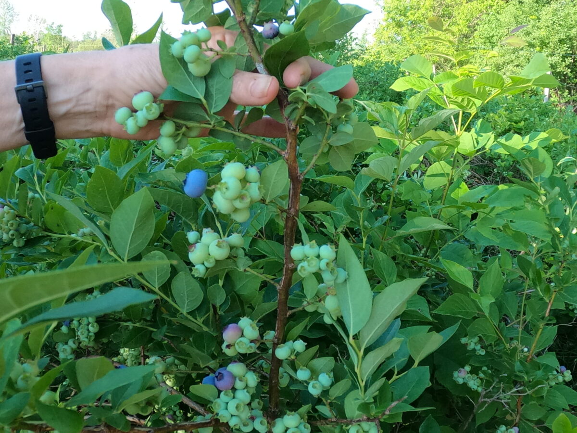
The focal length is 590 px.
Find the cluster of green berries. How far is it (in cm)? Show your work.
Pixel: (80, 332)
Endpoints: (64, 358), (100, 294)
Apparent span = √((100 − 64)² + (358 − 294)²) = 73 px
Actual span ≈ 4.9 cm
Distance from the camera = focal length × actual span ÷ apparent span = 590 × 4.9 ÷ 73 = 39.6 cm
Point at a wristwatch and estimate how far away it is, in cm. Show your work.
Pixel: (35, 106)
Endpoints: (25, 55), (44, 158)
Apparent span = √((44 − 25)² + (158 − 55)²) = 105 px
Actual span ≈ 7.3 cm
Distance from the camera = focal length × actual span ÷ apparent span = 590 × 7.3 ÷ 105 = 41.0 cm
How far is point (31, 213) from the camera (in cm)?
42.8
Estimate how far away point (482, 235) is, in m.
0.495
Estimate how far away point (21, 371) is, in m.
0.264
